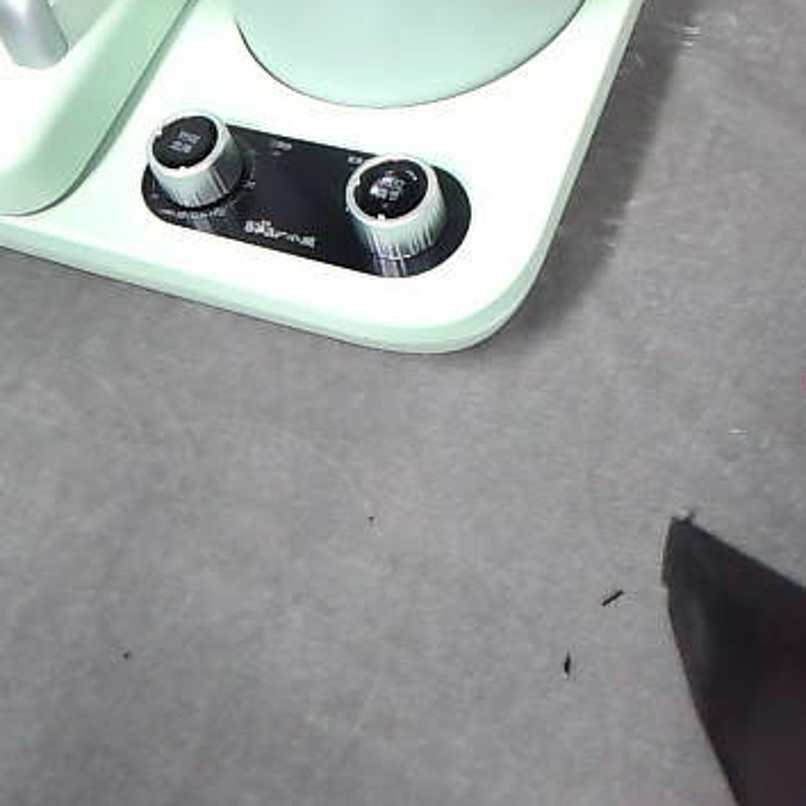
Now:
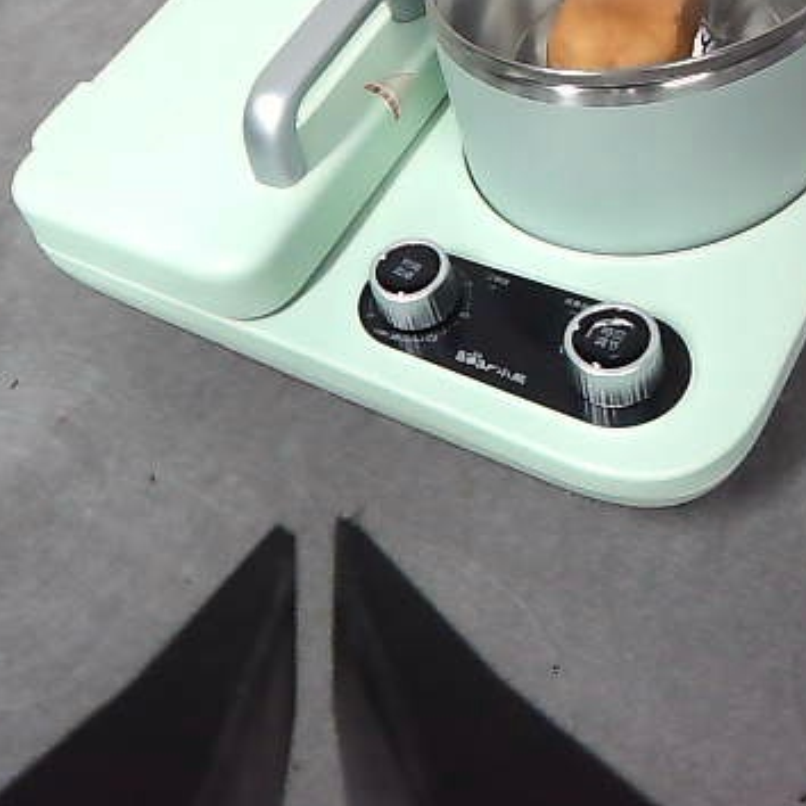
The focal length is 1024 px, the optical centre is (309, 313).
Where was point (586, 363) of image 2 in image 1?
[371, 217]
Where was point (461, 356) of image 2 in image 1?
[249, 226]
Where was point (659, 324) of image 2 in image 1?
[436, 171]
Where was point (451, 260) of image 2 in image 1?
[231, 130]
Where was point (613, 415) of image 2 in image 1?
[402, 266]
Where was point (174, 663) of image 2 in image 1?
on the gripper
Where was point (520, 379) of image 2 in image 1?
[310, 242]
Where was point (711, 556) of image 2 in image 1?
[508, 392]
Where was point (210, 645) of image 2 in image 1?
on the gripper
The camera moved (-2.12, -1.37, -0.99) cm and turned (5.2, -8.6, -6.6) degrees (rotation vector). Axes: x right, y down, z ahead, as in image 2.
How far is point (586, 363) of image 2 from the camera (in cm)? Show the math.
Match in image 1: (371, 217)
Lens distortion: small
With the camera's turn undone = (371, 217) rotated by (-5.2, 8.6, 6.6) degrees = (533, 326)
Shift in x = 533 - 586 = -53 px
Pixels from centre = 533 - 309 = 224 px
Depth = (focal length * move right - pixels from centre * move ahead) / shift = (1024 * (-2.12) - 224 * (-0.99)) / (-53) = (-2170.88 - (-221.76)) / (-53) = -1949.12 / (-53) = 36.8 cm
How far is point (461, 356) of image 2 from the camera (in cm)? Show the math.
Match in image 1: (249, 226)
Lens distortion: small
With the camera's turn undone = (249, 226) rotated by (-5.2, 8.6, 6.6) degrees = (408, 322)
Shift in x = 408 - 461 = -53 px
Pixels from centre = 408 - 309 = 99 px
Depth = (focal length * move right - pixels from centre * move ahead) / shift = (1024 * (-2.12) - 99 * (-0.99)) / (-53) = (-2170.88 - (-98.01)) / (-53) = -2072.87 / (-53) = 39.1 cm
